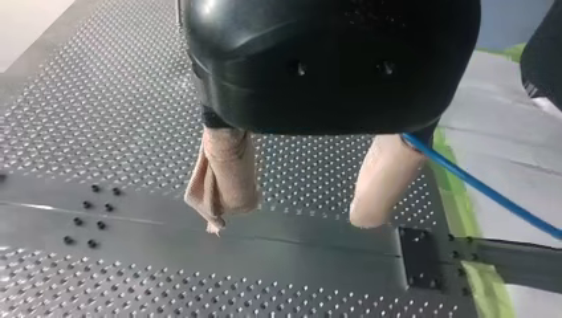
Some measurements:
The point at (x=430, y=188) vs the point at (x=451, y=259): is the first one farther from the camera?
yes
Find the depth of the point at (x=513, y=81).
Roughly 0.994 metres.
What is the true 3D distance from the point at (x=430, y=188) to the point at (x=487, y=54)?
My estimate is 0.590 metres.
